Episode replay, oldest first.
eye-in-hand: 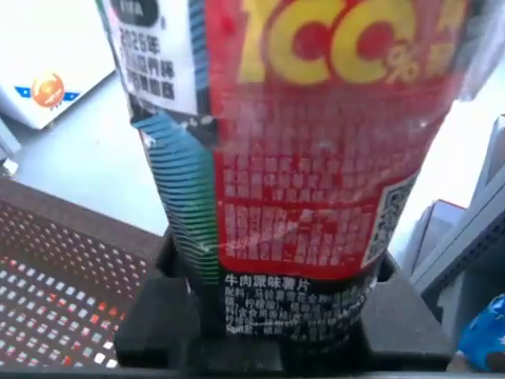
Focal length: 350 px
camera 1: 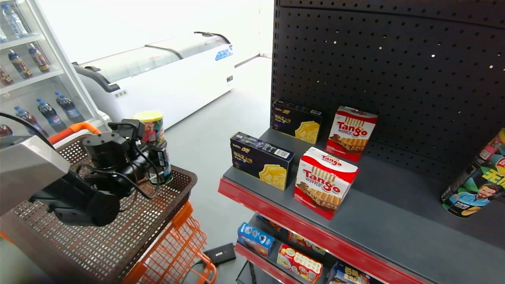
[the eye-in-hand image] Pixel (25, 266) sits 278 millimetres from the camera.
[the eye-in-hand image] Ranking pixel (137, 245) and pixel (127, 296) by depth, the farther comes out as pixel (127, 296).
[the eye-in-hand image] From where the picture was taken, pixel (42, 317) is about 252 millimetres away.
